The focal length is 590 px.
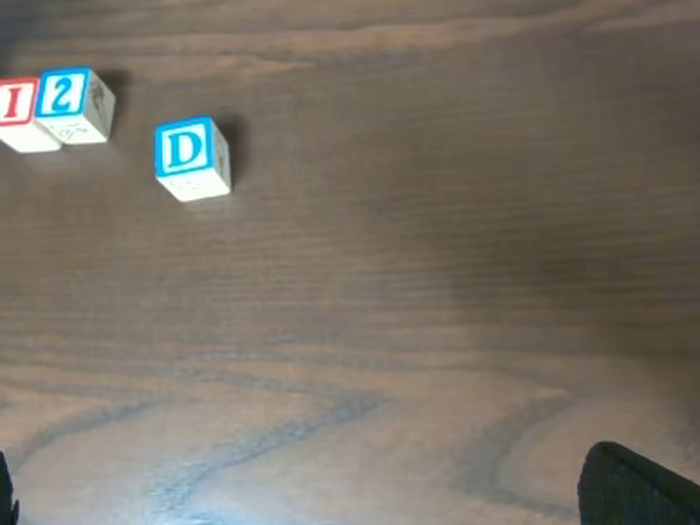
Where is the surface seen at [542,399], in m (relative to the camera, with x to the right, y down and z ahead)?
(0.082, 0.059, 0.262)

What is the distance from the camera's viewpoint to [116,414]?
27.9cm

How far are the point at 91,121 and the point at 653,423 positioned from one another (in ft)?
0.997

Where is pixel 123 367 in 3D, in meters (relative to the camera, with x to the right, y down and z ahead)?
(-0.115, 0.053, 0.285)

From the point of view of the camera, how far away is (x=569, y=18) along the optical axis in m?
0.312

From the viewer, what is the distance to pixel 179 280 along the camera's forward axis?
11.61 inches

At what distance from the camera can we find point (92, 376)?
11.23 inches

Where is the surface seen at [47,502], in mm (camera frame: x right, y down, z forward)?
(-149, 118, 270)

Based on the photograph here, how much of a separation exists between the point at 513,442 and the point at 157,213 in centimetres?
20.8

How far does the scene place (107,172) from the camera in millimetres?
318

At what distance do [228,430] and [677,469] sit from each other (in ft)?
0.627

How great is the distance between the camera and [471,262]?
0.281 meters

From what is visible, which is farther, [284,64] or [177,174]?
[284,64]

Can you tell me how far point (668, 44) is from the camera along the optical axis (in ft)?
0.990

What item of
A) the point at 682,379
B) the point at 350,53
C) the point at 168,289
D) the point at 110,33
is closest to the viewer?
the point at 682,379

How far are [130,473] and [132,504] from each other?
0.55 inches

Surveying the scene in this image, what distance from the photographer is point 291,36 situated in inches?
12.92

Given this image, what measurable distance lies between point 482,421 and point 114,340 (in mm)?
183

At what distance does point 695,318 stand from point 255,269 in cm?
19.7

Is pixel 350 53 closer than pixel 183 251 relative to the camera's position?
No

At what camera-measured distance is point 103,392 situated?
0.926 feet

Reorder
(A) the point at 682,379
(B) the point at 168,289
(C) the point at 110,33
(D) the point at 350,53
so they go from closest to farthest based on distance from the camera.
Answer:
1. (A) the point at 682,379
2. (B) the point at 168,289
3. (D) the point at 350,53
4. (C) the point at 110,33

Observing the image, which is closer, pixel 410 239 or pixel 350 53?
pixel 410 239
